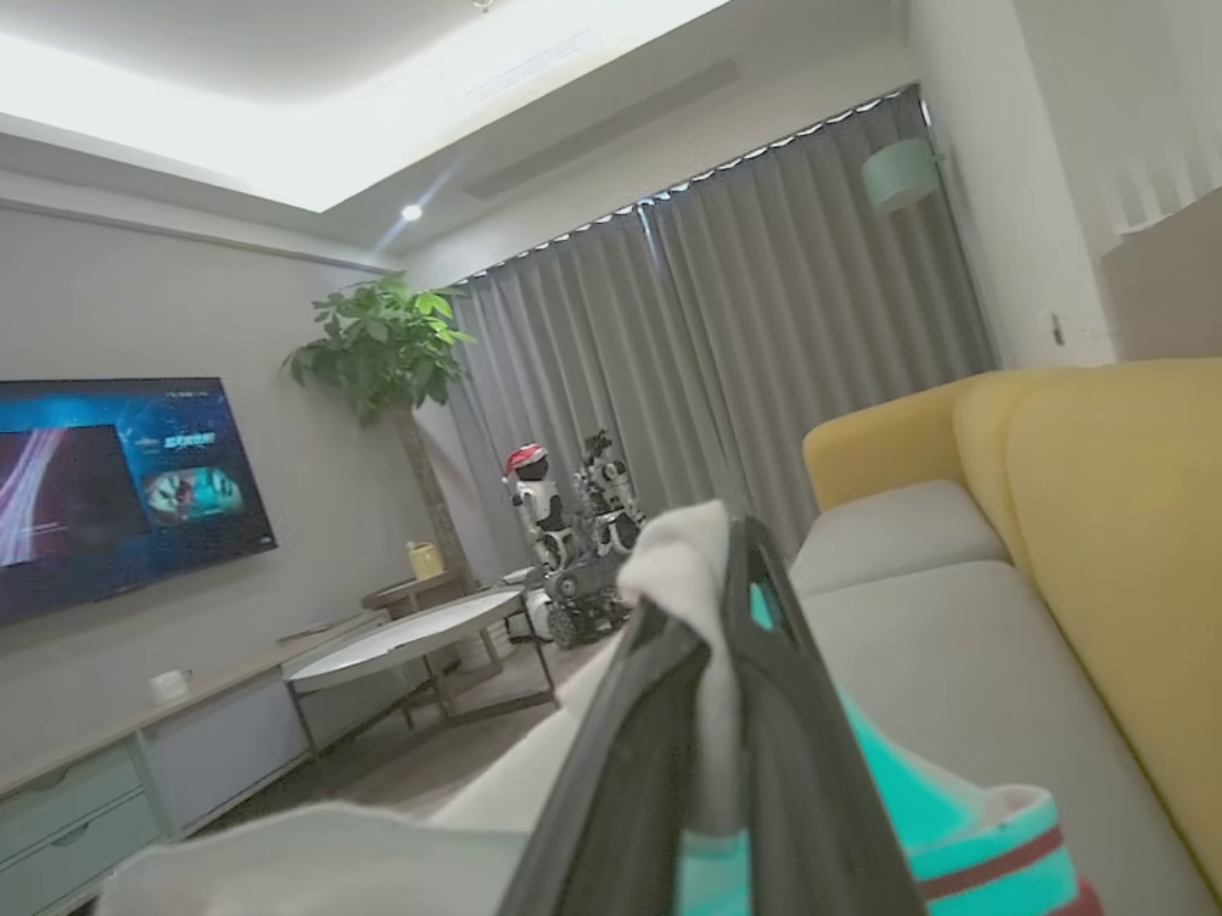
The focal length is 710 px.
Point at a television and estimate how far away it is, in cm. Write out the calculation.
Pixel: (25, 494)
Endpoints: (10, 382), (72, 604)
Apparent span = √((72 - 10)² + (604 - 382)²) = 230 px
True span ≈ 71.9 cm
Distance from the camera = focal length × true span / apparent span = 710 × 71.9 / 230 = 222.0 cm
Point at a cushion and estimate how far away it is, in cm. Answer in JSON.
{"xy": [944, 648], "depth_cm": 106.5}
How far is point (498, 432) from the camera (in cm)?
432.0
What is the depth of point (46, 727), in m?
2.028
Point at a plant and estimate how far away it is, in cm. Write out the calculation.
Pixel: (382, 353)
Endpoints: (317, 316), (451, 381)
Apparent span = √((451 - 317)² + (381 - 316)²) = 149 px
True span ≈ 72.1 cm
Distance from the camera = focal length × true span / apparent span = 710 × 72.1 / 149 = 343.6 cm
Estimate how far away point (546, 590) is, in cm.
368.0
